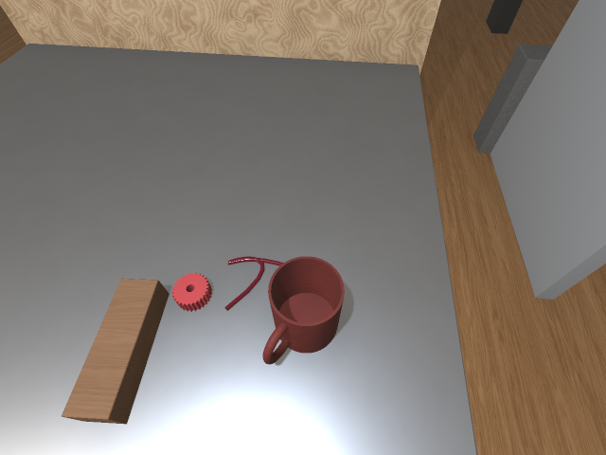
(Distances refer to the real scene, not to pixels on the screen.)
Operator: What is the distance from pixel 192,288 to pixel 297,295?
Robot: 14.2 cm
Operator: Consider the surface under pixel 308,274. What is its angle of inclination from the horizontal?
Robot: 90 degrees
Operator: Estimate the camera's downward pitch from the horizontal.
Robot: 53 degrees
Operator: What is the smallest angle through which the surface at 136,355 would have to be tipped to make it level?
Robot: 89 degrees
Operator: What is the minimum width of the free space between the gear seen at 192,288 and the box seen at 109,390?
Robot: 1.1 cm
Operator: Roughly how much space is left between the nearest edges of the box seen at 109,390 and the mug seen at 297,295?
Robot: 14.6 cm
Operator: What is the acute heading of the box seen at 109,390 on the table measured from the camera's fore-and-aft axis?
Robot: 4 degrees
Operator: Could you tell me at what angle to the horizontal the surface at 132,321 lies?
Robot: 0 degrees
